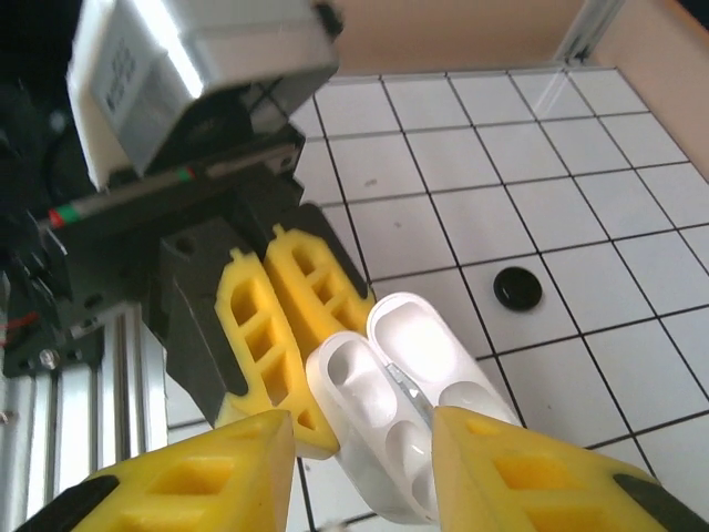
(1) How far in front of the tool tip does the white rounded charging case @ (382, 432) sit along the tool axis, ignoring sideways offset? [mm]
Solution: 19
(2) Horizontal and vertical move so the jaws point at the white rounded charging case @ (382, 432)? [mm]
Solution: right by 6; down by 20
